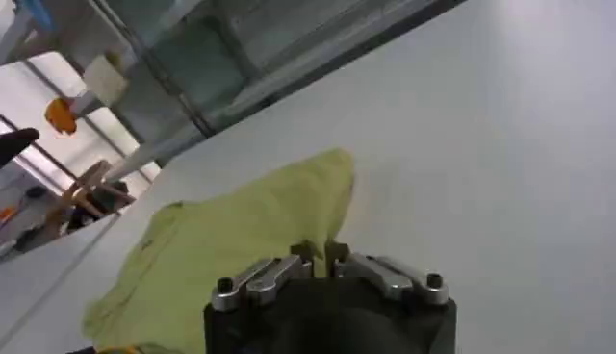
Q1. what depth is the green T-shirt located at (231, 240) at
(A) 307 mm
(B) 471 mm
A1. (A) 307 mm

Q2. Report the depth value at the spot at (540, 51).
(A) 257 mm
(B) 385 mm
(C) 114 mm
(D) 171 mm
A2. (A) 257 mm

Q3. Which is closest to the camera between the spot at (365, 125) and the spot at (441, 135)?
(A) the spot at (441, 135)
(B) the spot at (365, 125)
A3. (A) the spot at (441, 135)

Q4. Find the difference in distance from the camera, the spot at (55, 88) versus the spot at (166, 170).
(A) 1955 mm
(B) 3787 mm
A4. (A) 1955 mm

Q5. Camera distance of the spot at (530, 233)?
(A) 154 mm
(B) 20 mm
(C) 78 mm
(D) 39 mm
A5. (A) 154 mm

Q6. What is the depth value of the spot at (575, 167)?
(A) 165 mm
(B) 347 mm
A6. (A) 165 mm

